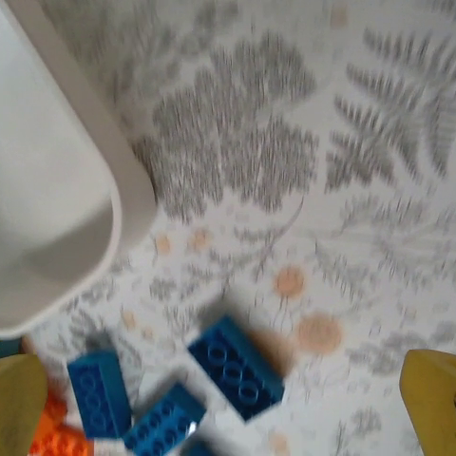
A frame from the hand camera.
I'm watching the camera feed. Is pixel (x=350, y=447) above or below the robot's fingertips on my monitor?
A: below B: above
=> A: below
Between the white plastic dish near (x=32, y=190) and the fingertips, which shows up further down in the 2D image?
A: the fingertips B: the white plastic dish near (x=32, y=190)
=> A: the fingertips
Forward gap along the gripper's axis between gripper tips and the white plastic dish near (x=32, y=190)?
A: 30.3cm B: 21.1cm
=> B: 21.1cm
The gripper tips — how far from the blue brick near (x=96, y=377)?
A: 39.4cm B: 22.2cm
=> B: 22.2cm
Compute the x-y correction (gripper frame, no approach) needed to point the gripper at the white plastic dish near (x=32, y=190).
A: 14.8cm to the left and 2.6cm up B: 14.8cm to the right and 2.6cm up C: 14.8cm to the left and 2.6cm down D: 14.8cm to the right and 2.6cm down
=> C: 14.8cm to the left and 2.6cm down
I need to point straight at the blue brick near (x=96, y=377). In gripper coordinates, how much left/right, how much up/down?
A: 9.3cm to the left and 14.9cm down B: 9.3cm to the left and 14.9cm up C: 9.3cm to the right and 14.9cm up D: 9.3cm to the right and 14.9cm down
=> A: 9.3cm to the left and 14.9cm down
